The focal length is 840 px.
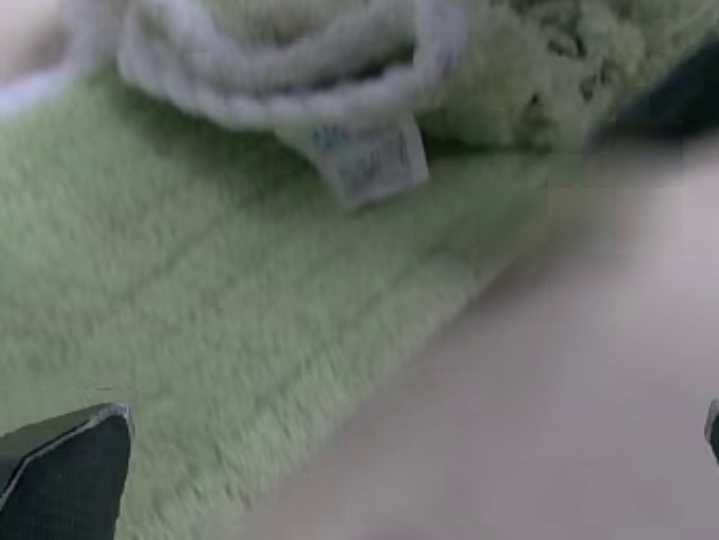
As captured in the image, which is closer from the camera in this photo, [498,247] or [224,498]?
[224,498]

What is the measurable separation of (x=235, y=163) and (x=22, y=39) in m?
0.08

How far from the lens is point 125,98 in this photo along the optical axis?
195mm

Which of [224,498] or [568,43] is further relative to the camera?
[568,43]

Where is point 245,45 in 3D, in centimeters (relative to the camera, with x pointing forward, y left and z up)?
(18.3, 2.4, 4.7)

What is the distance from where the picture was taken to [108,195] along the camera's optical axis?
0.574 feet

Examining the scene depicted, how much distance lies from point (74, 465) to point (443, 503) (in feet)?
0.23

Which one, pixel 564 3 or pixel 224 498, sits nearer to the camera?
pixel 224 498

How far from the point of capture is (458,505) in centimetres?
13.6

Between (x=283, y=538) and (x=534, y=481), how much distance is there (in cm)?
4.4

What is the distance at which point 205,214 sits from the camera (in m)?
0.17

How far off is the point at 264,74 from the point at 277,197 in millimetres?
25

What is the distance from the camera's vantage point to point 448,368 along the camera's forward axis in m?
0.15

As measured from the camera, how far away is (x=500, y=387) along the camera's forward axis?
0.497 ft

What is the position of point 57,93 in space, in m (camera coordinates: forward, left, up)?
(0.195, 0.070, 0.040)

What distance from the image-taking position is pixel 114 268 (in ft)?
0.53

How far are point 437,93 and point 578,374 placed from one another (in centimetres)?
6.3

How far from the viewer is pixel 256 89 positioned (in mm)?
178

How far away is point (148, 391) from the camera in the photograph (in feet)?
0.47

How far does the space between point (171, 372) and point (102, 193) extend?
5.0cm

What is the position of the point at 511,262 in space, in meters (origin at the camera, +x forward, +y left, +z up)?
(0.172, -0.031, 0.001)
